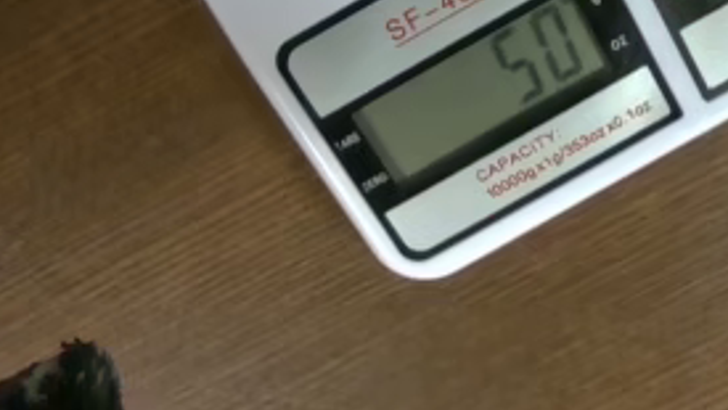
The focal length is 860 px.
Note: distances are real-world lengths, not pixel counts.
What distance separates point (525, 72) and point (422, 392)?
87 millimetres

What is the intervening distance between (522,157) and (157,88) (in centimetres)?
8.6

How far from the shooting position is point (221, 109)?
0.21 m

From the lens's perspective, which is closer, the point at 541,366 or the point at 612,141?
the point at 612,141

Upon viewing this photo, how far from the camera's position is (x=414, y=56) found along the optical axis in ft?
0.58

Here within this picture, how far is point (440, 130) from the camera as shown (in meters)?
0.18

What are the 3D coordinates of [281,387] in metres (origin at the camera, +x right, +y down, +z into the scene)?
(-0.018, 0.044, 0.223)

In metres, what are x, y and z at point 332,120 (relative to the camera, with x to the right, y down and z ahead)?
(-0.006, -0.018, 0.183)

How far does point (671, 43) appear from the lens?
0.17m

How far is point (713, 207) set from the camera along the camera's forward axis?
0.643 feet

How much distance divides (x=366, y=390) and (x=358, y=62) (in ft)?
0.28

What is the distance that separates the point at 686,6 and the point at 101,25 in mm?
130

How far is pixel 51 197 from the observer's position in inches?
8.59

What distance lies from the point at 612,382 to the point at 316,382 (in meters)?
0.07

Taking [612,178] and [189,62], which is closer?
[612,178]

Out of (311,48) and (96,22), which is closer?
(311,48)

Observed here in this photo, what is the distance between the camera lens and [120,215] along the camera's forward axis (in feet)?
0.71

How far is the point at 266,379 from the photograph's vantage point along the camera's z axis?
0.22 m

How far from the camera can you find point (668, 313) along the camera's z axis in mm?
204

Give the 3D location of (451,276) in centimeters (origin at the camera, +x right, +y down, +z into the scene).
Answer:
(2.1, 1.7, 21.0)

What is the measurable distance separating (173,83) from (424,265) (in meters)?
0.07
